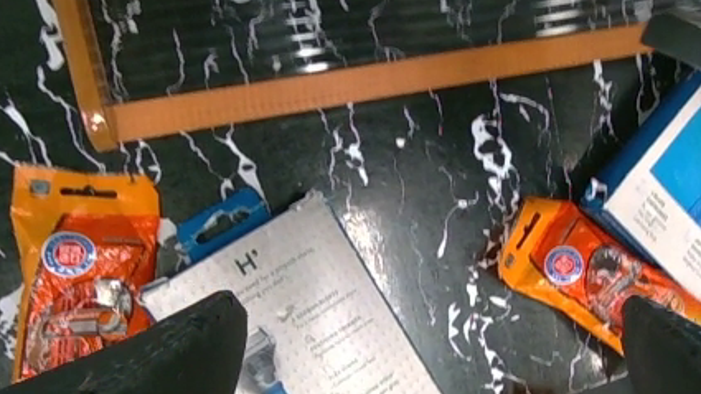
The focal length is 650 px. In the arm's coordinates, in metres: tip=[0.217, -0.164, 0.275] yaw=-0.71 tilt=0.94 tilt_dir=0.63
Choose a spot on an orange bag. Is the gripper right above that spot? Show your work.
Orange bag: pixel (86, 228)
Going straight down, the gripper lands at: (318, 273)
Gap right in the picture ~ -0.124 m
Gap up in the picture ~ 0.023 m
Picture right, in the arm's axes = (cos(yaw), sin(yaw)) = (cos(-0.71), sin(-0.71)) = (0.758, -0.652)
Picture up, in the arm's axes = (-sin(yaw), cos(yaw)) = (0.652, 0.758)
Move = gap right * picture right + gap up * picture up = -0.124 * (0.758, -0.652) + 0.023 * (0.652, 0.758) = (-0.079, 0.098) m
Goal = tip + move = (0.217, -0.164) + (-0.079, 0.098) = (0.138, -0.066) m
Length of the move = sqrt((-0.079)**2 + 0.098**2) = 0.126 m
Lined up (within 0.02 m)? 0.126 >= 0.02, so no
